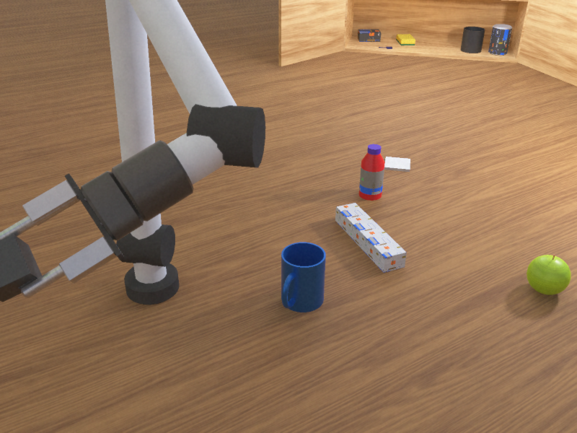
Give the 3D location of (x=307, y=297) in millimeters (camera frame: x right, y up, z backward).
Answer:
(33, -139, -1002)

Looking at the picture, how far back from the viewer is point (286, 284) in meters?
0.960

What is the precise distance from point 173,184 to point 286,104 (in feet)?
4.259

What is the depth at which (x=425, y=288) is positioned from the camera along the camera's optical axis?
107.8cm

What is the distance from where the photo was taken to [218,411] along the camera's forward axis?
0.832 m

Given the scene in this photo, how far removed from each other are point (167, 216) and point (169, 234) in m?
0.286

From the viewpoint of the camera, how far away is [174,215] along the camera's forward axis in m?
1.297

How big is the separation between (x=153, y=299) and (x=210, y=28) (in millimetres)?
2042

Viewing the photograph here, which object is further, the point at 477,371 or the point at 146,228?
the point at 146,228

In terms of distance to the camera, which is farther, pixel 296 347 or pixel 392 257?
pixel 392 257

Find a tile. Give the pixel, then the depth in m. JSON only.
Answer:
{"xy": [397, 164], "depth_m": 1.510}

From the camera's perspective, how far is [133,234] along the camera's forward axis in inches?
38.74

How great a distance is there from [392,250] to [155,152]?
598mm

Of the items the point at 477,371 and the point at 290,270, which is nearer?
the point at 477,371

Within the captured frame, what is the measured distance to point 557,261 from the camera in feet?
3.404

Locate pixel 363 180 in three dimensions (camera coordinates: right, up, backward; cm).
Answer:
(17.3, 8.4, -134.3)

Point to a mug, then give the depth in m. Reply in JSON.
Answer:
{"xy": [303, 278], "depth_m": 0.980}

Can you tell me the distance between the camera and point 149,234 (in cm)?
98.4

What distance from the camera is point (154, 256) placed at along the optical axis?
98.3cm
